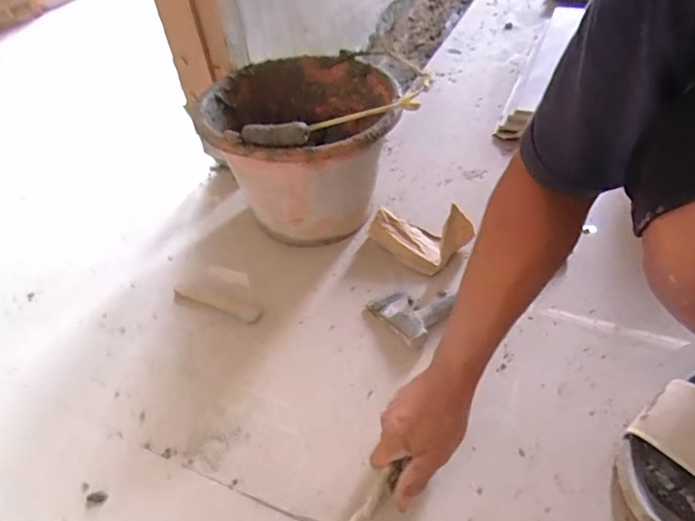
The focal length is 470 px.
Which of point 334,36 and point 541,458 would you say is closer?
point 541,458

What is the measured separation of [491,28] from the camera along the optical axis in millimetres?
1281

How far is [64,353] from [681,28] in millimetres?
692

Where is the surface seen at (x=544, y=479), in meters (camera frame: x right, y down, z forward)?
(0.189, 0.209, 0.451)

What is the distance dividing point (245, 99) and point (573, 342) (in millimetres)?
578

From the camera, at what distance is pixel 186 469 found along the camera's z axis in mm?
489

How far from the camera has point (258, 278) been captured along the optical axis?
0.668 m

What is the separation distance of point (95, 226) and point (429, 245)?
0.561 m

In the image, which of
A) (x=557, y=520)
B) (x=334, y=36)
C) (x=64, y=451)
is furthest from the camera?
(x=334, y=36)

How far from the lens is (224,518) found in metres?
0.452

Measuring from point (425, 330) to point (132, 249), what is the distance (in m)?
0.481

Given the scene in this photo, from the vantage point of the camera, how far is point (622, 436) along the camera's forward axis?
0.463 metres

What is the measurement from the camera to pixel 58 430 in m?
0.535

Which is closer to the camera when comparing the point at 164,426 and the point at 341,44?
the point at 164,426

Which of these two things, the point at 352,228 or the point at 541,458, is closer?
the point at 541,458

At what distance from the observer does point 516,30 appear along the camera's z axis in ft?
4.152

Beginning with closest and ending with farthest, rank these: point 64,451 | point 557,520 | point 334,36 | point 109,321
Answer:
point 557,520
point 64,451
point 109,321
point 334,36

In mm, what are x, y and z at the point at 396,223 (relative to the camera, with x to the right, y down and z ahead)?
(70, -53, 681)

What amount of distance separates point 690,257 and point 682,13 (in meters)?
0.111

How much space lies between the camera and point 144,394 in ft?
1.817

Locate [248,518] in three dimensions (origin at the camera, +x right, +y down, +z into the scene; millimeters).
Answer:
(-95, 247, 452)

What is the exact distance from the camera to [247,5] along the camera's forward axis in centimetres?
74.7

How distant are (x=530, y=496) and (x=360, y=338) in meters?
0.246
